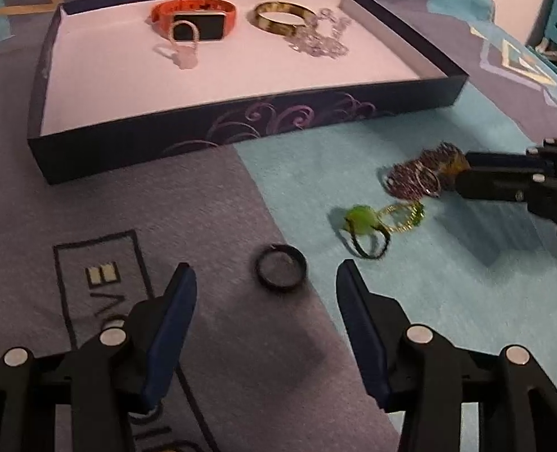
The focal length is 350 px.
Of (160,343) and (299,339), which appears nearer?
(160,343)

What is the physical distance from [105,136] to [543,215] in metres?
0.21

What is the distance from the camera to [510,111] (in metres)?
0.27

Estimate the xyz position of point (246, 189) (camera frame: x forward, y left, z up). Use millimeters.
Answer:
(169, 16, 18)

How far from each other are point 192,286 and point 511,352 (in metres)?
0.10

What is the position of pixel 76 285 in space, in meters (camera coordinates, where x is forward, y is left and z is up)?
(0.125, 0.083, -0.027)

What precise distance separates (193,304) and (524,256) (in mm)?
189

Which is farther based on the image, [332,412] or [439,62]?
[439,62]

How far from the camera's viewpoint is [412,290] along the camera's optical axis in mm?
152

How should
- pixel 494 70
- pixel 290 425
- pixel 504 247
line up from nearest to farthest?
pixel 290 425, pixel 504 247, pixel 494 70

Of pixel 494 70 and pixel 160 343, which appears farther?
pixel 494 70

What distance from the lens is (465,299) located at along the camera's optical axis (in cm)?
15.3

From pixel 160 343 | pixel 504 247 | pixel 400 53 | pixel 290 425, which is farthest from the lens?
pixel 400 53

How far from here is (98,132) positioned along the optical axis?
137 millimetres

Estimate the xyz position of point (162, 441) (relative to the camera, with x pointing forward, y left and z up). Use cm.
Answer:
(10.0, 3.9, -7.8)

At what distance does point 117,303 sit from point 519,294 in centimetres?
20.1

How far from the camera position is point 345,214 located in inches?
6.72

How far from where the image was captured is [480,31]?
396 mm

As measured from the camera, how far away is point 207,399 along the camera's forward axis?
0.11m

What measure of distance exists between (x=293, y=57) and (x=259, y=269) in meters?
0.18

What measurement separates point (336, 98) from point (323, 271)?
9.9cm

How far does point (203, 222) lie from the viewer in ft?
0.51

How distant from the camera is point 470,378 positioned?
68 millimetres
